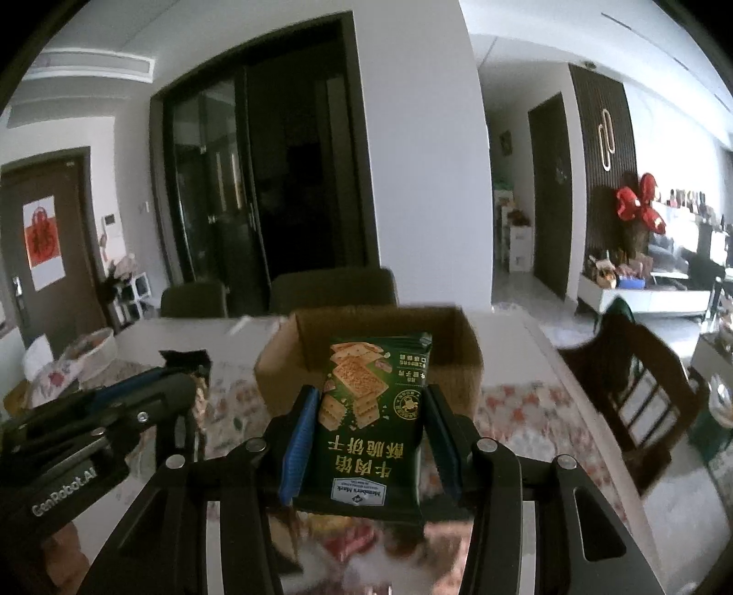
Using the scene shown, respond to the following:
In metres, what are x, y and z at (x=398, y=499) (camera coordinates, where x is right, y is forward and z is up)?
(0.010, 0.088, -0.068)

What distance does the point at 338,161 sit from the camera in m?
1.396

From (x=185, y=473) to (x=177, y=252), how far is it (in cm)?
218.8

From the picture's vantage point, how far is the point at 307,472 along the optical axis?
0.093 m

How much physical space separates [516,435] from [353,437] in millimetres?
322

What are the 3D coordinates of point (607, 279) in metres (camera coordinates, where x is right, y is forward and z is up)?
(1.768, 1.551, 0.269)

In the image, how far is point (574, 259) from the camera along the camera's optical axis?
2.077m

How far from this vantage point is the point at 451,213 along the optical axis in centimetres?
128.9

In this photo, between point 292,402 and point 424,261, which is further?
point 424,261

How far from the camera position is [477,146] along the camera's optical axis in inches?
44.32

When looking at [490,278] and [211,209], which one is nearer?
[490,278]

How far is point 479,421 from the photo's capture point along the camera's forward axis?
359mm

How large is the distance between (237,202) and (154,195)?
74.1cm

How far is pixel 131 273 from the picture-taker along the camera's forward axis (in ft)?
5.098

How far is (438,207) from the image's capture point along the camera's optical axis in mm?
1286

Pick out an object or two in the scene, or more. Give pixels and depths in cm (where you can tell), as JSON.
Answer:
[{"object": "floral cloth", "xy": [526, 412], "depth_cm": 35.6}, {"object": "green cracker packet", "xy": [374, 420], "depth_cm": 10.5}, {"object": "wooden chair", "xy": [642, 384]}, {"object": "bowl", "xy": [92, 345]}]

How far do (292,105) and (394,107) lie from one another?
64.5 centimetres

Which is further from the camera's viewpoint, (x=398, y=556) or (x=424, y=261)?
(x=424, y=261)
